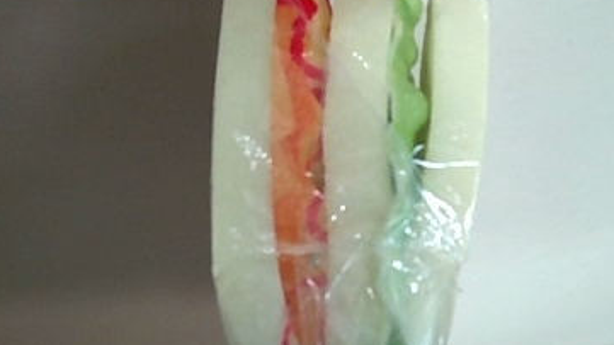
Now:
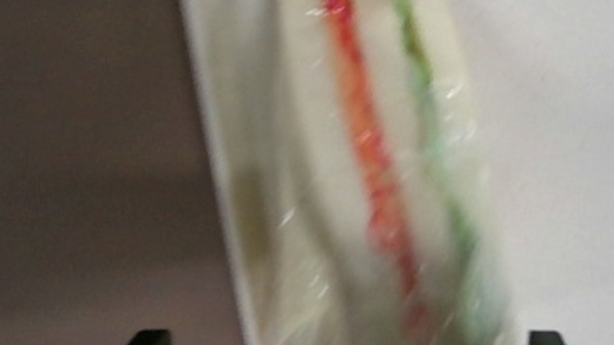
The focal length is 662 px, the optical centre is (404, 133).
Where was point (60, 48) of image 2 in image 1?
[205, 36]
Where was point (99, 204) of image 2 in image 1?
hidden
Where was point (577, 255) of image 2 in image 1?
[607, 189]
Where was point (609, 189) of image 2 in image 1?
out of view
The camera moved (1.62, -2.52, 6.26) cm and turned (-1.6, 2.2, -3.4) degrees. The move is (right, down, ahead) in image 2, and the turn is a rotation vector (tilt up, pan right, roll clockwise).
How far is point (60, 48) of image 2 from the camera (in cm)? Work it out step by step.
Same point in image 1: (205, 36)
Lens distortion: small
Corrected for the turn = (205, 36) rotated by (1.6, -2.2, 3.4) degrees = (183, 3)
Disparity in x = 183 - 60 = 123 px
Pixels from centre = 183 - 404 = -221 px
Depth = (focal length × move right - pixels from centre × move ahead) / disparity = (662 × 1.62 - (-221) × 6.26) / 123 = (1072.44 - (-1383.46)) / 123 = 2455.9 / 123 = 20.0 cm
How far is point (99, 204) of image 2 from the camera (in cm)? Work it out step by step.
Same point in image 1: hidden, so can't triangulate
Estimated depth ≈ 22.0 cm
